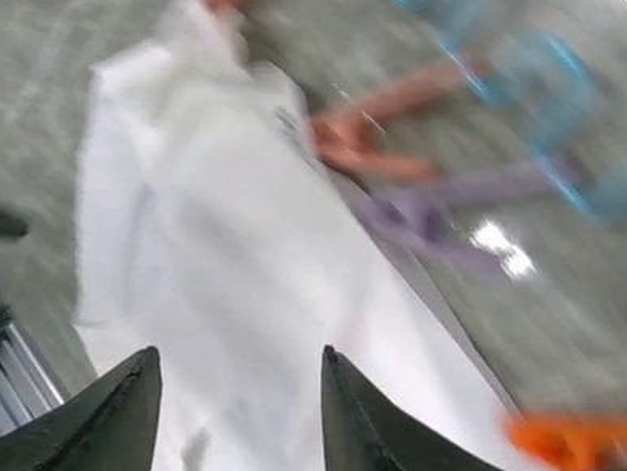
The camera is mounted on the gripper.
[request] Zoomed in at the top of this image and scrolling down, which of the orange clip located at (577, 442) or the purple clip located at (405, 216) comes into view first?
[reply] The purple clip.
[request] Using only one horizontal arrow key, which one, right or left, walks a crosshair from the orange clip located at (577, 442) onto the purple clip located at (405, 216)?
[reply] Left.
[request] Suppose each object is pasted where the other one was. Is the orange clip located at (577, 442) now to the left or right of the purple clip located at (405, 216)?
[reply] Left.
